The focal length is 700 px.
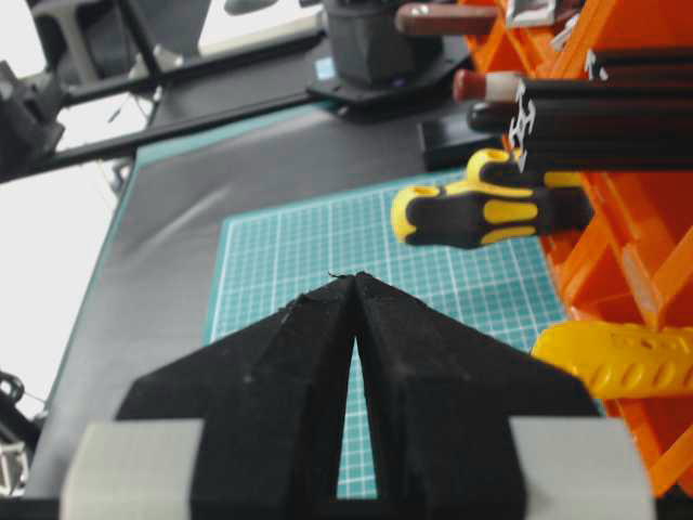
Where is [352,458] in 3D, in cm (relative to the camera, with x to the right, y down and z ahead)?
(0.6, 11.4, 42.5)

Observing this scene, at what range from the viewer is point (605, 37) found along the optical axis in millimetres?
214

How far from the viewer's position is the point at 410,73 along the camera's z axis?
728mm

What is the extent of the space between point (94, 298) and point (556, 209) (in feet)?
1.458

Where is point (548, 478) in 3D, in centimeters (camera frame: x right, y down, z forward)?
(1.9, 1.9, 6.5)

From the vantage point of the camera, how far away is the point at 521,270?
51.7cm

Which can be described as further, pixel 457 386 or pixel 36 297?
pixel 36 297

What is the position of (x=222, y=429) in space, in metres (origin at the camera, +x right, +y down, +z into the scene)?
(-0.012, 0.016, 0.070)

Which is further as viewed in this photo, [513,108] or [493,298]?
[493,298]

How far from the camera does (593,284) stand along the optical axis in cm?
28.0

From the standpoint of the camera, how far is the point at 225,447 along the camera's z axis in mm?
67

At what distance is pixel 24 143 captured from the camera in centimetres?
80.5

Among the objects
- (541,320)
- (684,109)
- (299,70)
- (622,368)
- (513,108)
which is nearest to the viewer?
(684,109)

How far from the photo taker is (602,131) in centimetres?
18.6

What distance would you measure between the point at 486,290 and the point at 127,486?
465 millimetres

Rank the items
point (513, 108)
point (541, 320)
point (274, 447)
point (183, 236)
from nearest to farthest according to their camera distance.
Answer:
point (274, 447) → point (513, 108) → point (541, 320) → point (183, 236)

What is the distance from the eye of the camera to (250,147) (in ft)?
2.403

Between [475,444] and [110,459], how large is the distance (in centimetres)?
3.5

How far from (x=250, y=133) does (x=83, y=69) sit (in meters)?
1.024

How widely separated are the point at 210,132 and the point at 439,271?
0.356 meters

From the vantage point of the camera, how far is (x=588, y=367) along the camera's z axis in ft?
0.795

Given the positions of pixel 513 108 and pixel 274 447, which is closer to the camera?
pixel 274 447

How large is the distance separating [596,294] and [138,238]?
1.597 ft
